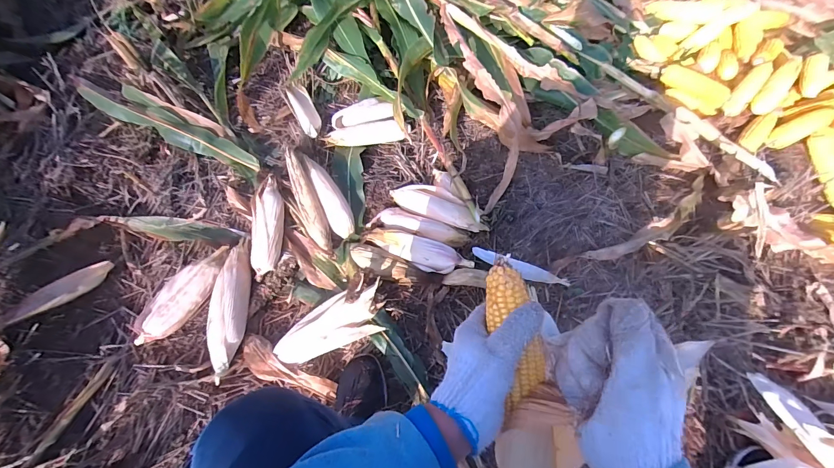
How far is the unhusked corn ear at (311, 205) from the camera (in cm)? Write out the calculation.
Edges: (287, 147), (329, 250)
Physical size ~ 26.8 cm
Size in pixels = sqrt((329 - 287)**2 + (250 - 147)**2) = 111 px
Focal length ~ 360 px
Distance = focal length * physical size / size in pixels = 360 * 26.8 / 111 = 86.9 cm
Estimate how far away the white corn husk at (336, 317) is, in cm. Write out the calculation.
Edges: (272, 352), (375, 310)
Physical size ~ 23.5 cm
Size in pixels = sqrt((375 - 272)**2 + (352 - 310)**2) = 111 px
Distance = focal length * physical size / size in pixels = 360 * 23.5 / 111 = 76.2 cm
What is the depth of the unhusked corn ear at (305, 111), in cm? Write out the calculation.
Edges: (290, 85), (317, 137)
Physical size ~ 16.7 cm
Size in pixels = sqrt((317 - 290)**2 + (137 - 85)**2) = 59 px
Distance = focal length * physical size / size in pixels = 360 * 16.7 / 59 = 101.9 cm
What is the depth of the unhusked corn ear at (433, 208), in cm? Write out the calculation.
Edges: (389, 191), (487, 230)
Physical size ~ 26.3 cm
Size in pixels = sqrt((487 - 389)**2 + (230 - 191)**2) = 105 px
Distance = focal length * physical size / size in pixels = 360 * 26.3 / 105 = 90.2 cm
